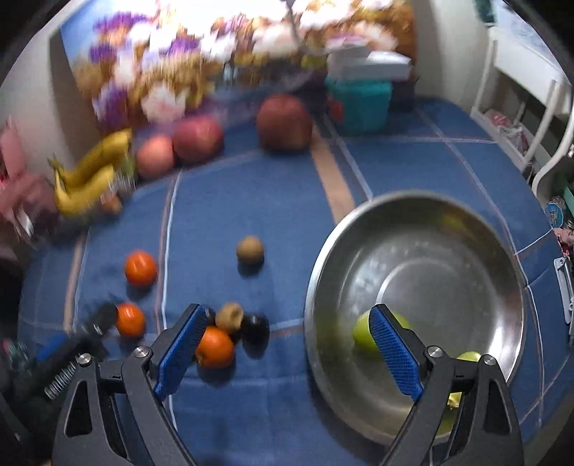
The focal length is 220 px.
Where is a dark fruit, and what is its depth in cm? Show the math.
Pixel: (254, 326)
Edges: (240, 329), (269, 329)
Size in pixels = 269 − 240 = 29 px
Physical size ≈ 2.3 cm
Distance = focal length × physical size / size in pixels = 220 × 2.3 / 29 = 17.4 cm
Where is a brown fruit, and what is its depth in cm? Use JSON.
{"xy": [283, 120], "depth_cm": 23.5}
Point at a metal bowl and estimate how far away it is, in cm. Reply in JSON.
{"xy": [417, 253], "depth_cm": 19.2}
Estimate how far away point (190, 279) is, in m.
0.210
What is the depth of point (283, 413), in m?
0.142
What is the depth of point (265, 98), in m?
0.288
